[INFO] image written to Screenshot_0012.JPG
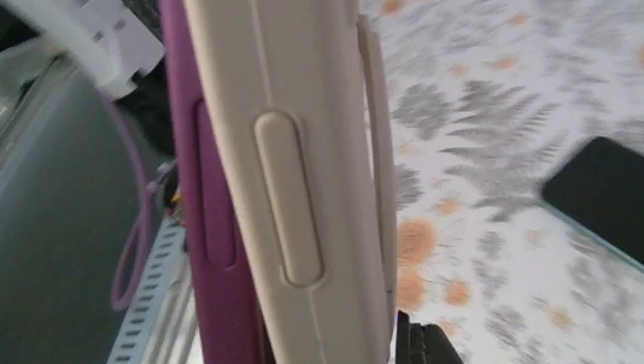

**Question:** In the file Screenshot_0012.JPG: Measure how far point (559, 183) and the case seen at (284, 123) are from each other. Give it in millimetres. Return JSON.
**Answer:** {"result_mm": 358}

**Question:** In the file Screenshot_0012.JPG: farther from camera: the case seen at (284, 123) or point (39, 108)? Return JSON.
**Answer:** {"result": "point (39, 108)"}

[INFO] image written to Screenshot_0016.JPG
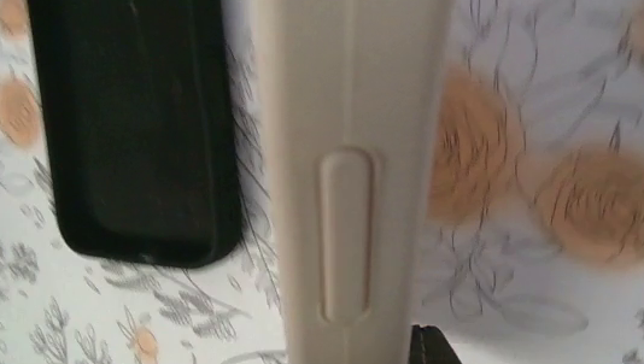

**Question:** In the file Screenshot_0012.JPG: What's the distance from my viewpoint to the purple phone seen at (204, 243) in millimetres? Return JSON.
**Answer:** {"result_mm": 57}

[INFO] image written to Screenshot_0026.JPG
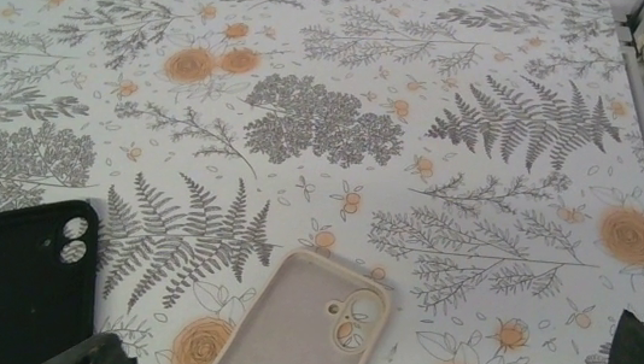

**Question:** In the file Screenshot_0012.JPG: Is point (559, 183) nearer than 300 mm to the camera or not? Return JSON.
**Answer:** {"result": false}

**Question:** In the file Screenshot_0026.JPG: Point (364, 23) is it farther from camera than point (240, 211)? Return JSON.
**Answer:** {"result": true}

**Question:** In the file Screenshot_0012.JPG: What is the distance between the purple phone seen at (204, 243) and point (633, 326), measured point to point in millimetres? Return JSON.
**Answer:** {"result_mm": 313}

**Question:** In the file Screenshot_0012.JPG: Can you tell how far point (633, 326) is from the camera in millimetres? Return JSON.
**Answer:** {"result_mm": 288}

